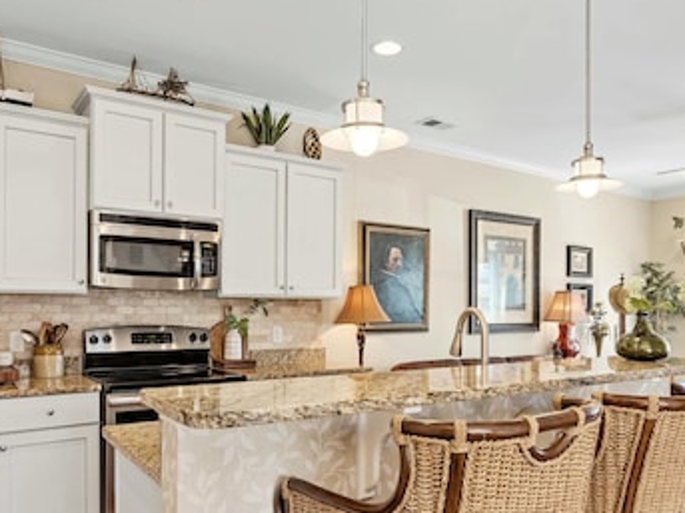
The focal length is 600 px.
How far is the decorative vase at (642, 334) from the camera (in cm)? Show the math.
Edges: (616, 347), (668, 346)
Actual span ~ 21.2 cm
Span in pixels = sqrt((668 - 616)**2 + (347 - 346)**2) = 52 px
Distance = focal length * actual span / span in pixels = 600 * 21.2 / 52 = 244.6 cm
